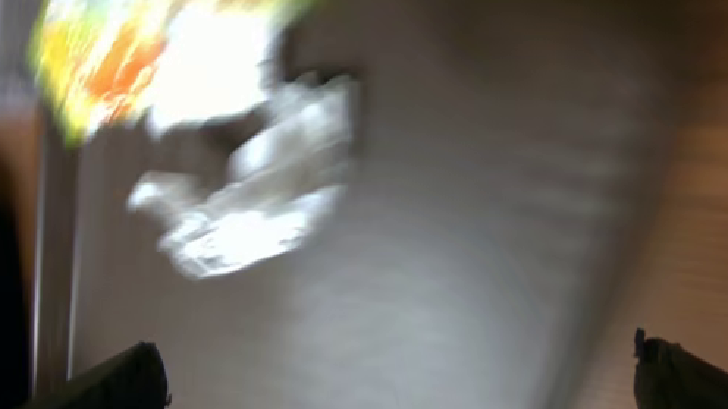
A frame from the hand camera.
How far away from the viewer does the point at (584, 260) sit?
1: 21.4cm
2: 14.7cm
1

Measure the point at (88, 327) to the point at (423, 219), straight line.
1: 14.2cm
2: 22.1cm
2

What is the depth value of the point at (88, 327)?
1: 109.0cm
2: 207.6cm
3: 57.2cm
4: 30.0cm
4

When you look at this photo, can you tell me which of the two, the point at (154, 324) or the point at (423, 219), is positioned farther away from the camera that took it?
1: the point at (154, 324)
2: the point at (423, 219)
1

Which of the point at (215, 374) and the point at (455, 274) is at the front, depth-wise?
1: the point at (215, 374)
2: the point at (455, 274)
2

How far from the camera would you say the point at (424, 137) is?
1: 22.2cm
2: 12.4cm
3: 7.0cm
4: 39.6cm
1

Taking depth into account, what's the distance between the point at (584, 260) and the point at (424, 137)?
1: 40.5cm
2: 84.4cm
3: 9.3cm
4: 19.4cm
3

